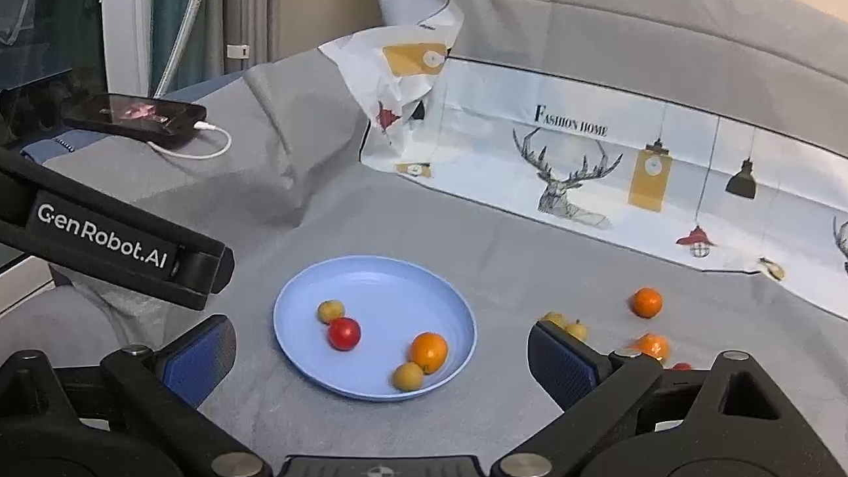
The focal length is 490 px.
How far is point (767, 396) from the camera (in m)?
0.065
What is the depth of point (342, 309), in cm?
47.3
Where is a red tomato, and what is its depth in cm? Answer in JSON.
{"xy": [345, 331], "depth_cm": 44.5}
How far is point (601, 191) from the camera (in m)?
0.767
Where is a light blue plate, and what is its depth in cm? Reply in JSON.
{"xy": [395, 299], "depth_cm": 51.9}
